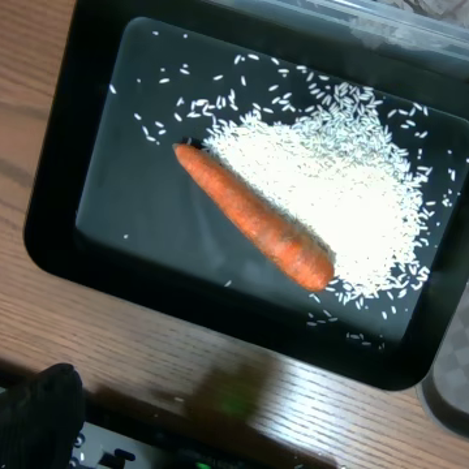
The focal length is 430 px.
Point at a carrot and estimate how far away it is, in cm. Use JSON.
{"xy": [289, 246], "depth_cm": 26.5}
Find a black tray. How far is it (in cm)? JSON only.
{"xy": [81, 248], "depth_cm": 30.4}
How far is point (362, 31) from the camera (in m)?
0.214
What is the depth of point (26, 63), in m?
0.292
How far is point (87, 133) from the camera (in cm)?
28.8
